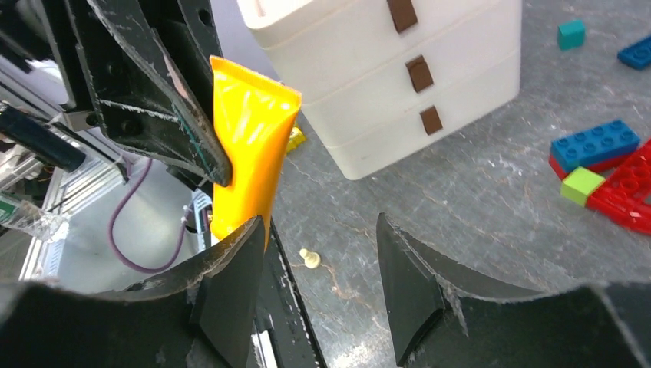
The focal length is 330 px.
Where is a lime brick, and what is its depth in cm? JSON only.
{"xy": [582, 182], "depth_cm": 32.4}
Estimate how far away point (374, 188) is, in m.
0.460
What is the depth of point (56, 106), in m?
0.671
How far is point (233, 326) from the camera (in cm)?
9.7
